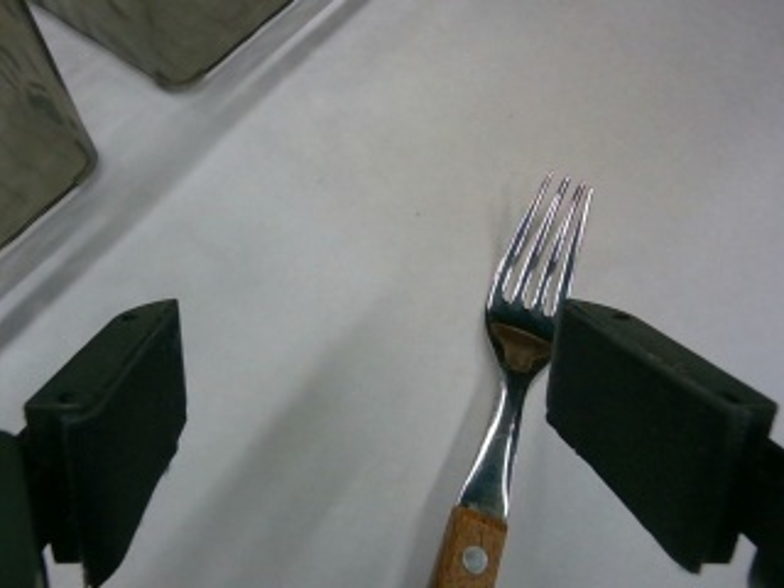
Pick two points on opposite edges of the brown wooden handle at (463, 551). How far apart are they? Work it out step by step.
True size ≈ 1.3 cm
Edge pixels: (443, 546), (497, 559)
Apparent size = √((497 − 443)² + (559 − 546)²) = 56 px
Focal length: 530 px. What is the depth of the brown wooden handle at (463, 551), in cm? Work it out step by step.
Depth = focal length × true size / apparent size = 530 × 1.3 / 56 = 12.3 cm
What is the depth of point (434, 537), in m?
0.138
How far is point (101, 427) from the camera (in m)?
0.065
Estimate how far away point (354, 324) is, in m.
0.162
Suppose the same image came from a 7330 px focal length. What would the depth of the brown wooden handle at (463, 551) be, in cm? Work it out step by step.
Depth = focal length × true size / apparent size = 7330 × 1.3 / 56 = 170.2 cm
